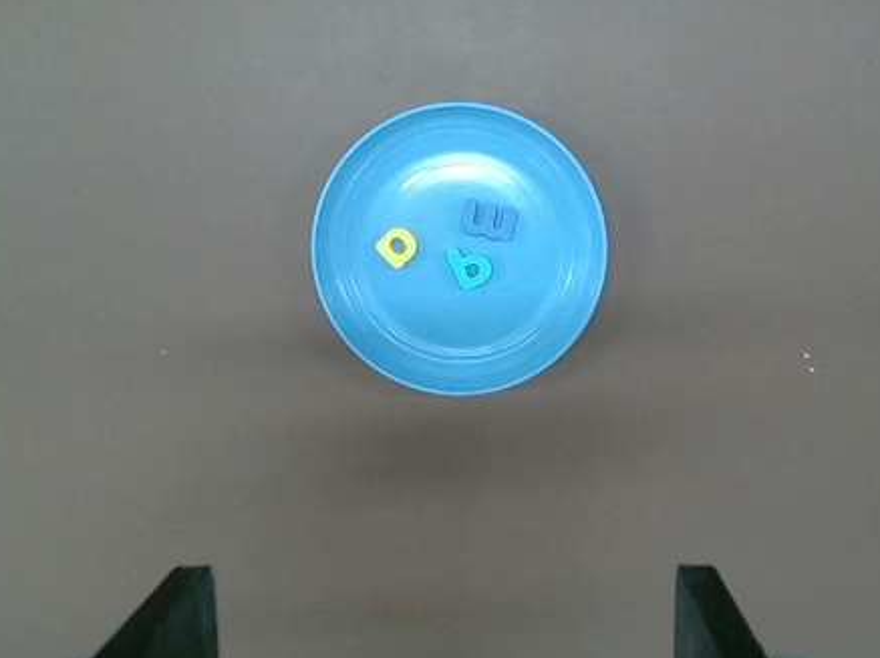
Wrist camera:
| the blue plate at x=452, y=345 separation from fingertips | 38.6 centimetres. |
